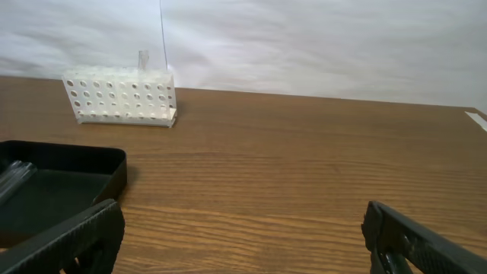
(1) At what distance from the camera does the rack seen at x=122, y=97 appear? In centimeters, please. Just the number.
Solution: 44.7
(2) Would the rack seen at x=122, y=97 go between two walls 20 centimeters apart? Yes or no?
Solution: Yes
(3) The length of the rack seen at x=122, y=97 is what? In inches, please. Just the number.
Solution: 7.6
